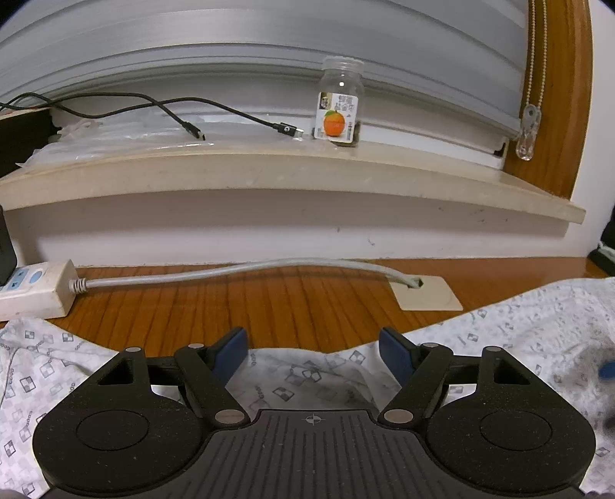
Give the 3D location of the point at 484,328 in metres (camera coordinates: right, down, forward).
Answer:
(0.141, 0.056, 0.211)

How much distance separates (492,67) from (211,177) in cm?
40.9

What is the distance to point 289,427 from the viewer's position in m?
0.06

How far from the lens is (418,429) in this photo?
2.37 inches

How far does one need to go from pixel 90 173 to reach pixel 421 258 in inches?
13.76

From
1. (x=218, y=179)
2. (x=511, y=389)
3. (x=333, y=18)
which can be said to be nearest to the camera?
(x=511, y=389)

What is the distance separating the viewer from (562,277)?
35.8 centimetres

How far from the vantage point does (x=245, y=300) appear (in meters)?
0.23

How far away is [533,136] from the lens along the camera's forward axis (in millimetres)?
326

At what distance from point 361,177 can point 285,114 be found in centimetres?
13.6

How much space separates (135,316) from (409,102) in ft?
1.24

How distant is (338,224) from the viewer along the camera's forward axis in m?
0.29

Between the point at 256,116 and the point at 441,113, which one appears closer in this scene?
the point at 256,116

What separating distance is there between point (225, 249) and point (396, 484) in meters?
0.26

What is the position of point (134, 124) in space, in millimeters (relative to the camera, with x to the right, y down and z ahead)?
(-184, -141, 230)

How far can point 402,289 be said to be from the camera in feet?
0.91

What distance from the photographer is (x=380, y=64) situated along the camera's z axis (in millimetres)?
266

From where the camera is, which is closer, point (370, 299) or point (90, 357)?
point (90, 357)

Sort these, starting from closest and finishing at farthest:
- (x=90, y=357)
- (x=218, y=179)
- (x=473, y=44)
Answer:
(x=90, y=357) → (x=218, y=179) → (x=473, y=44)

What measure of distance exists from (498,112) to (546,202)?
150 millimetres

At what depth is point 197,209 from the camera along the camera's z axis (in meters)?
0.25

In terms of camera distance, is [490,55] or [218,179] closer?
[218,179]

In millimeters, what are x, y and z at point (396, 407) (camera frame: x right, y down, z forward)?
(21, 38, 67)
